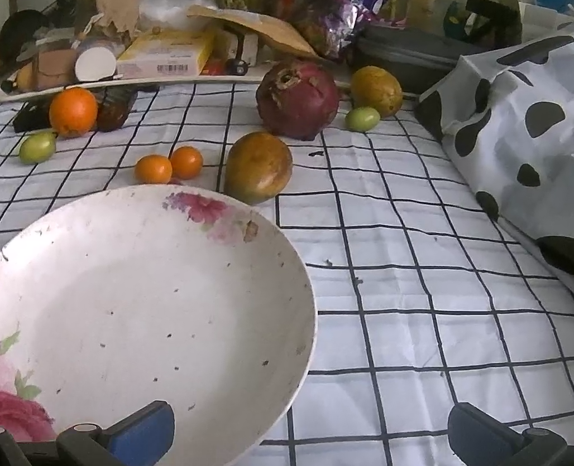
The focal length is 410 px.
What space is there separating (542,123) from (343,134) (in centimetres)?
20.7

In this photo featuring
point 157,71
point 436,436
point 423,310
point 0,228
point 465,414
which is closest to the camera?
point 465,414

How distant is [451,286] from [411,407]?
0.322ft

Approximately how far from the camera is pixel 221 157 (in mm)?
367

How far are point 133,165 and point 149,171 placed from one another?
49 mm

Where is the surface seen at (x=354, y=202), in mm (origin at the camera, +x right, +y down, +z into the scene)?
(53, -24, 325)

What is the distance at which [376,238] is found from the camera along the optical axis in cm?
29.6

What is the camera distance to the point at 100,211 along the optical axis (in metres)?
0.26

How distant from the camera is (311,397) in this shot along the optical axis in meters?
0.20

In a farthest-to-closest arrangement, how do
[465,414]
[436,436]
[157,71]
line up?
[157,71] > [436,436] > [465,414]

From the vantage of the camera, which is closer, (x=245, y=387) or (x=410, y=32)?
(x=245, y=387)

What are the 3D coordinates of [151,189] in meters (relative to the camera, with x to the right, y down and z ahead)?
(-0.091, -0.031, 0.271)

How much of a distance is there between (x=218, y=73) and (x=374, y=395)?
1.459ft

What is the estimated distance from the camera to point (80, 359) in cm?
19.9

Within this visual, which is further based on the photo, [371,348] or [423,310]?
[423,310]

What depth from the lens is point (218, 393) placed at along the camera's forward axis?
0.631 feet

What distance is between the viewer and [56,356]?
0.20m

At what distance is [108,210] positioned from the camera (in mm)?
264

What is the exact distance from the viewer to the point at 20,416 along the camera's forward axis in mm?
164

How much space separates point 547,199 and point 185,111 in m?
0.36

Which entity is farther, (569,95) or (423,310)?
(569,95)

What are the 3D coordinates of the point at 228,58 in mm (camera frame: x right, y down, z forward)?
(-80, -240, 533)

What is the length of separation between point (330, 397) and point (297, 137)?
10.38 inches
